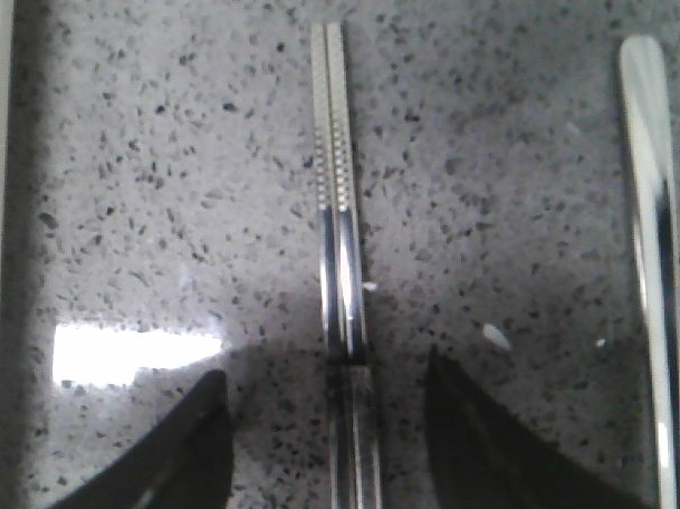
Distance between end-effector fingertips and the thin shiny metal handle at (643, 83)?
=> About 9.6 centimetres
